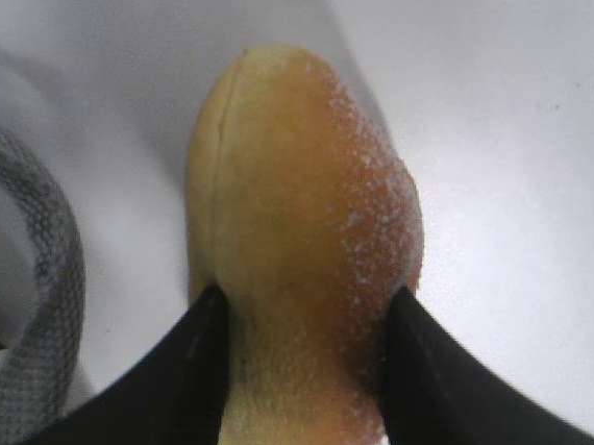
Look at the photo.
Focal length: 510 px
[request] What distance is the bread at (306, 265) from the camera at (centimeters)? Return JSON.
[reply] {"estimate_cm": 10.2}
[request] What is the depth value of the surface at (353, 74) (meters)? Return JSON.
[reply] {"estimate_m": 0.146}
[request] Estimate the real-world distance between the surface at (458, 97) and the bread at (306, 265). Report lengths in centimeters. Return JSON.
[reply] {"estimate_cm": 7.8}
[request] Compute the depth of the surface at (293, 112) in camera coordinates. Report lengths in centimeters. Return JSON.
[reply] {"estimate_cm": 10.6}
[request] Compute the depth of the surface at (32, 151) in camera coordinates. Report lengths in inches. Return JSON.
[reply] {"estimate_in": 6.3}
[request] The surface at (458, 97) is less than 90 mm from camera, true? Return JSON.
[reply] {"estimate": false}
